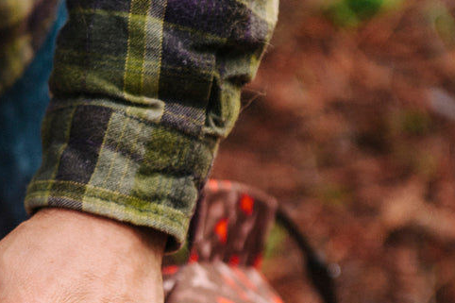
depth at the shirt cuff at column 121, row 168: 27 inches
